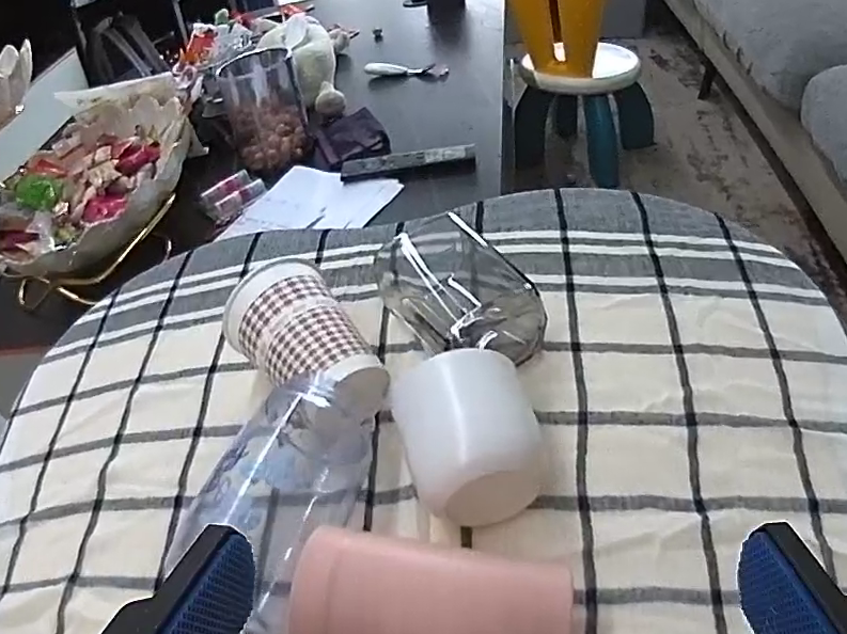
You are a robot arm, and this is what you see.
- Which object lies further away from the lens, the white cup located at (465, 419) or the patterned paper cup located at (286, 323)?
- the patterned paper cup
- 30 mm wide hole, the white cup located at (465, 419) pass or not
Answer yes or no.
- no
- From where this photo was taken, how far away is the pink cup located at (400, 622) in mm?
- 228 mm
